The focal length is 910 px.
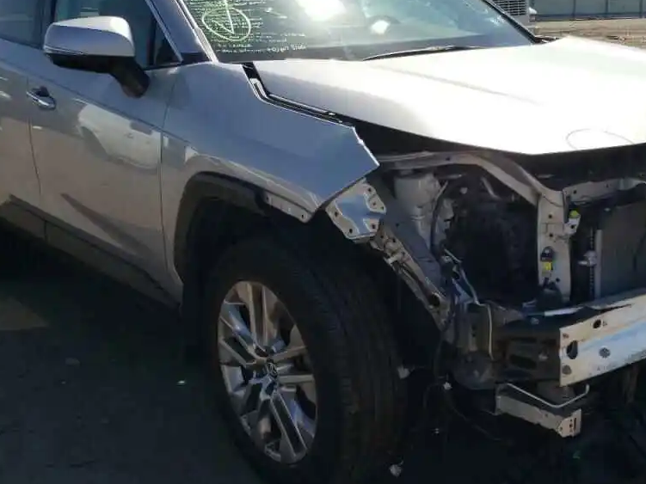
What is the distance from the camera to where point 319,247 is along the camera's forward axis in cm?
282

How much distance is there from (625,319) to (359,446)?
864 millimetres

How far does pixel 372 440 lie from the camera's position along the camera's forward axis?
2.74 meters

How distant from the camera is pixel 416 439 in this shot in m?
2.86

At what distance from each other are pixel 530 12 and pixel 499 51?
1428cm

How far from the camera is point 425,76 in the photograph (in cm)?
297

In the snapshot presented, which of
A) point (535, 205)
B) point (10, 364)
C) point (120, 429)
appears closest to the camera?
point (535, 205)

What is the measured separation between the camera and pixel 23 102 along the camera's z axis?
13.9ft

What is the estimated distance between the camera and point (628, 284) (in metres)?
2.75

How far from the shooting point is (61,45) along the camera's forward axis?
321 centimetres

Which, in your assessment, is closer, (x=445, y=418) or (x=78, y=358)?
(x=445, y=418)

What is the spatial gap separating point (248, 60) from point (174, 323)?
1.19 metres

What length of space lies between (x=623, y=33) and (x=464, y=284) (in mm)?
27029

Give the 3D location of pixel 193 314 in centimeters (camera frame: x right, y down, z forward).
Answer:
(-47, 26, 331)

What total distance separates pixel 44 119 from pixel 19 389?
3.96 feet

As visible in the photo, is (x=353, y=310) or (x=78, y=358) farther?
(x=78, y=358)

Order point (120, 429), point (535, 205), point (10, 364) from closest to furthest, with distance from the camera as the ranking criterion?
point (535, 205) → point (120, 429) → point (10, 364)

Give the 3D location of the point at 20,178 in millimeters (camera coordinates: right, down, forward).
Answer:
(-1474, -310, 4482)

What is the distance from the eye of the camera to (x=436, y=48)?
140 inches

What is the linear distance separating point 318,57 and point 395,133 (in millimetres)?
743

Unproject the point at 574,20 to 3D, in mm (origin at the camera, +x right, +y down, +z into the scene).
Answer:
(11045, -9755, 39732)

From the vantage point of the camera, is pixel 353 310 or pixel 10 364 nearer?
pixel 353 310

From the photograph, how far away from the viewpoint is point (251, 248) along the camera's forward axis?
9.65 feet
